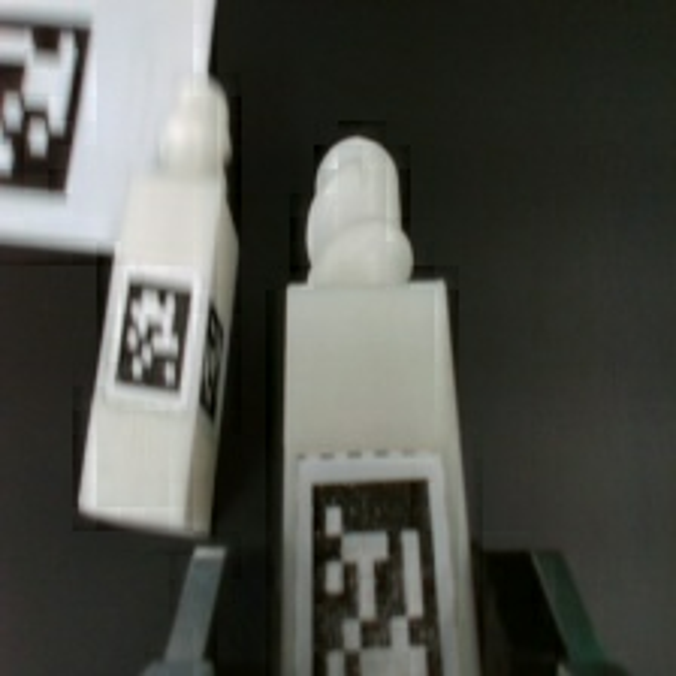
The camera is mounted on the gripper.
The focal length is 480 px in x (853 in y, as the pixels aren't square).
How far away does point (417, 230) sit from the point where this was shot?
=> Roughly 7.3 in.
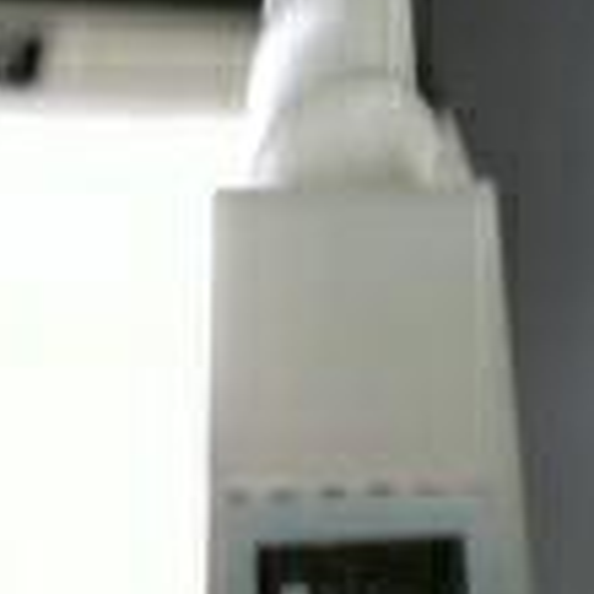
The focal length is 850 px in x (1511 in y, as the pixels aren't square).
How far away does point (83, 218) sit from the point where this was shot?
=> Roughly 8.0 in.
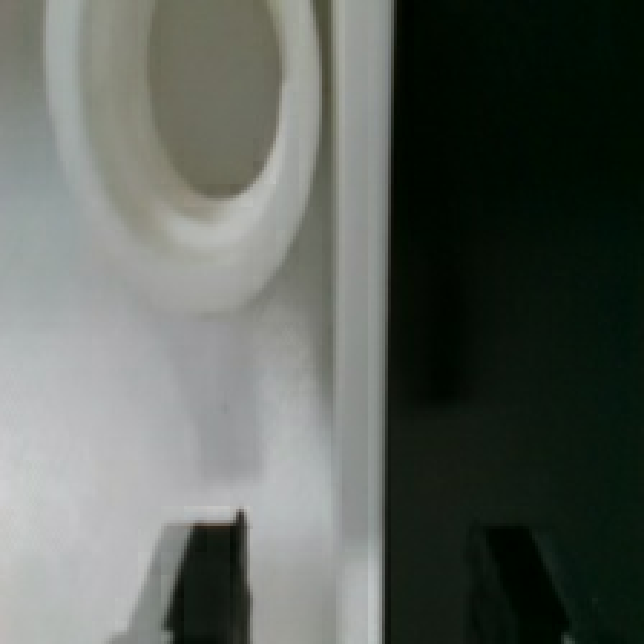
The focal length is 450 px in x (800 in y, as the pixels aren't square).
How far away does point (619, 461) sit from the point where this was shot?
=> Roughly 4.2 in.
